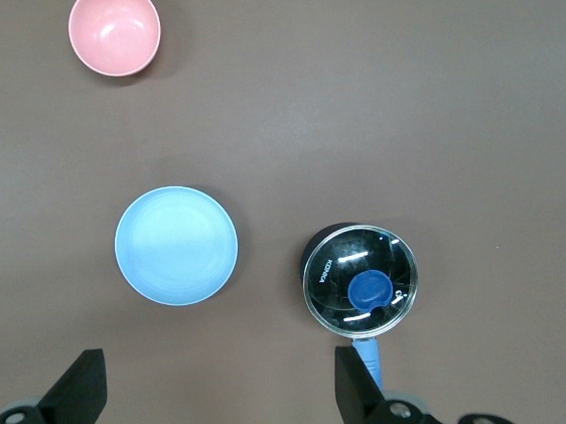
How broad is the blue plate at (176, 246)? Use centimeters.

My estimate is 20cm.

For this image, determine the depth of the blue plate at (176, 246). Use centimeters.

The depth is 66cm.

